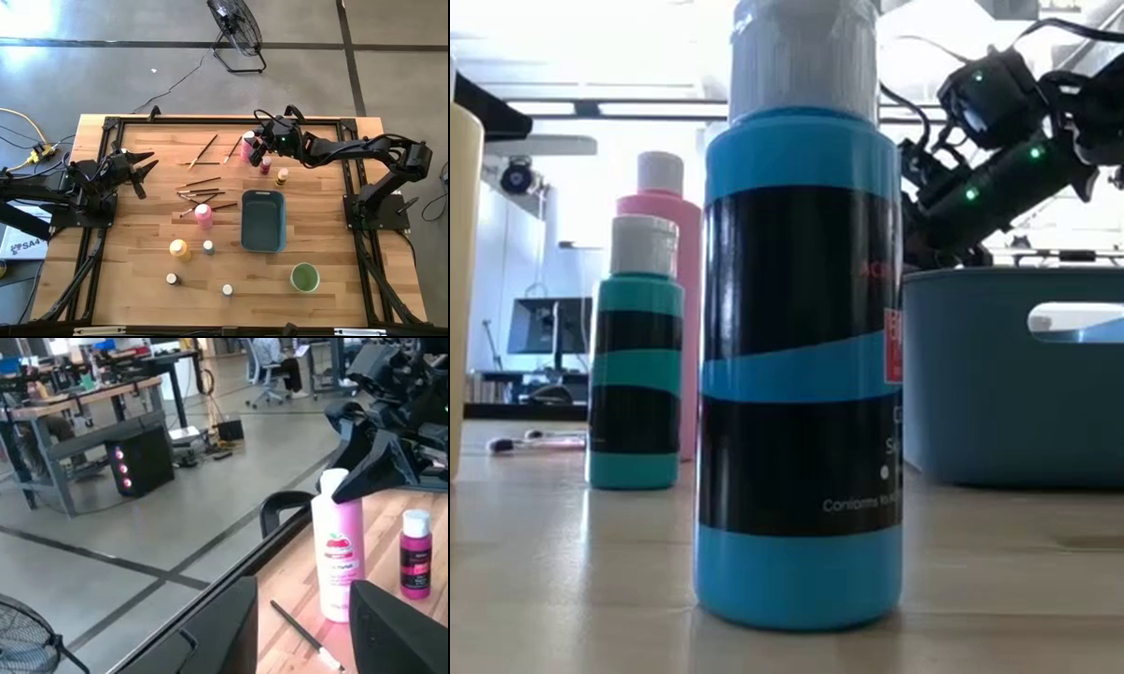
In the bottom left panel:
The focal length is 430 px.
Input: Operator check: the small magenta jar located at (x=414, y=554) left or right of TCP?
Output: right
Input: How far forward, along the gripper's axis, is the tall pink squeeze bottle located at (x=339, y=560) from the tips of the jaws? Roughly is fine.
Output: 29 centimeters
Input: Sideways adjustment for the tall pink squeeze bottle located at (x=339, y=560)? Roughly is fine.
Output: 6 centimeters to the right
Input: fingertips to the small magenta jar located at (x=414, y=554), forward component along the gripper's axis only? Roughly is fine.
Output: 32 centimeters
